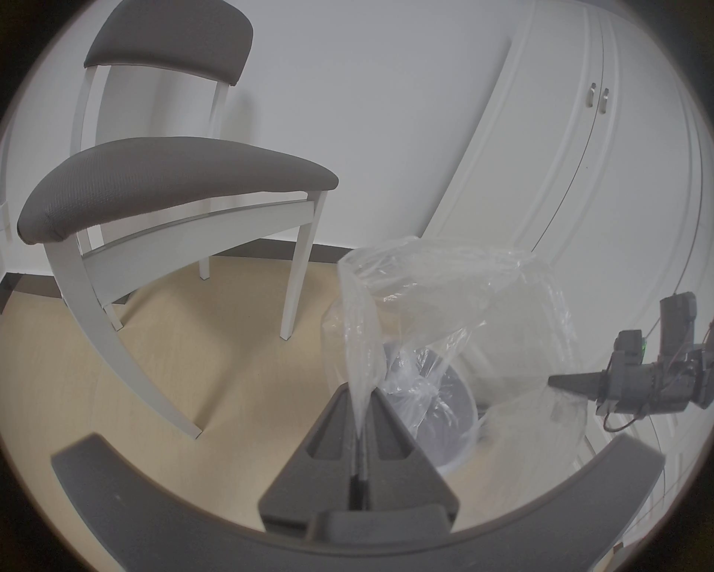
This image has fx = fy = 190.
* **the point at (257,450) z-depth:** 0.284 metres.
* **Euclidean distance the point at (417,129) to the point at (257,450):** 1.145 metres.
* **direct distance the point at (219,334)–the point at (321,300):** 0.361 metres.
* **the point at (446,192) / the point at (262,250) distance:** 0.789 metres.
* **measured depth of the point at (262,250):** 0.766 metres.
